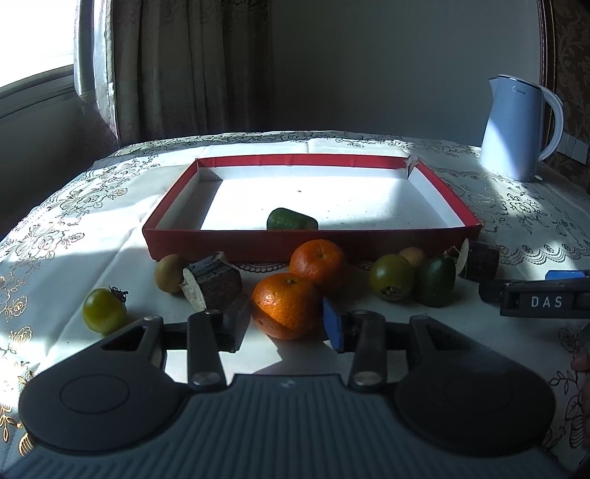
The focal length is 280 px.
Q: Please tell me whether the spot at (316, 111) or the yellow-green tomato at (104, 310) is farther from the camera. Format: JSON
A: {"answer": "spot at (316, 111)"}
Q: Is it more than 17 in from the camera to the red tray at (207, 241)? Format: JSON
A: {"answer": false}
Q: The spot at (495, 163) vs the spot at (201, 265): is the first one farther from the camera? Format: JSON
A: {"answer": true}
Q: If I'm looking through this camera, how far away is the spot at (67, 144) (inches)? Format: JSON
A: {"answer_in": 23.5}
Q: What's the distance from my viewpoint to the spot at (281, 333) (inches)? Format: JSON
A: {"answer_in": 5.8}
